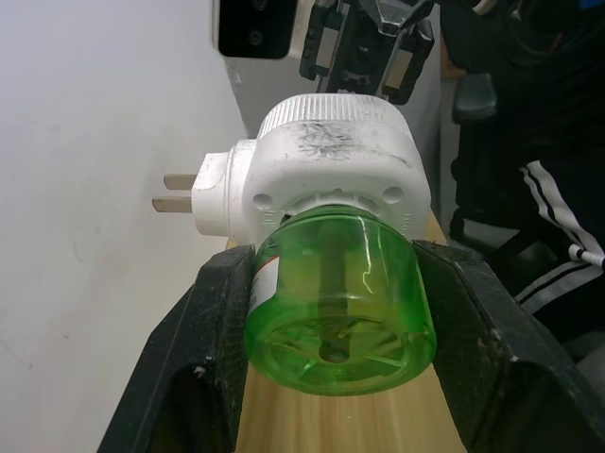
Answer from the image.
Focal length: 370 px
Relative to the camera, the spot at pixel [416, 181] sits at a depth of 9 cm.
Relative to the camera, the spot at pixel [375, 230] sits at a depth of 8 cm.
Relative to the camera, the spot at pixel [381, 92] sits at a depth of 17 cm.
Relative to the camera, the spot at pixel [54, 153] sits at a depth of 25 cm.
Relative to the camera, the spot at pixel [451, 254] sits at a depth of 8 cm.
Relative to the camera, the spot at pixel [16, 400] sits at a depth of 20 cm.
